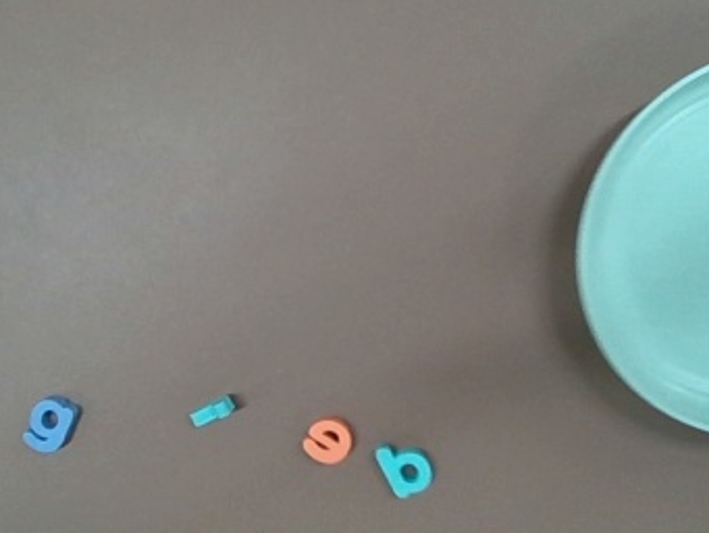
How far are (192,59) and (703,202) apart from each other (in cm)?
28.2

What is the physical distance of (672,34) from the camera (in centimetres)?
42.2

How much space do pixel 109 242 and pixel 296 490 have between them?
17.9 centimetres

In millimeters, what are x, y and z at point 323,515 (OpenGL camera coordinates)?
(-18, -146, -466)

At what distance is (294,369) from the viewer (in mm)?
455

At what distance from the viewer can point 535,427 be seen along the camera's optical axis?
453 millimetres

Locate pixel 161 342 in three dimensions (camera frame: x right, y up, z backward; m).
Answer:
(-0.111, -0.044, -0.457)

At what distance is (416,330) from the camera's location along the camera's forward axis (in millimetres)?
449

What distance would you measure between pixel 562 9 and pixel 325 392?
0.791 ft

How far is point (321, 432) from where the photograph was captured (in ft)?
1.49

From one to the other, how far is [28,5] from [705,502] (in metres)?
0.47

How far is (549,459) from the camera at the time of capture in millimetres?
455

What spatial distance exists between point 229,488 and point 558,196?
9.81 inches

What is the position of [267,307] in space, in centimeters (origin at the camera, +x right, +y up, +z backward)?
(-4.9, -2.3, -45.2)

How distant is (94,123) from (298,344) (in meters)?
0.17

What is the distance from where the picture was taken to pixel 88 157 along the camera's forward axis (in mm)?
445

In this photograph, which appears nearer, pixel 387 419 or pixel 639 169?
pixel 639 169

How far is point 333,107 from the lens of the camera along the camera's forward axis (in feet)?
1.43

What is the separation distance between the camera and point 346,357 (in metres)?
0.45

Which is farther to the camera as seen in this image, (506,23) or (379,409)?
(379,409)

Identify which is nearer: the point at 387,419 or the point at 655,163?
the point at 655,163
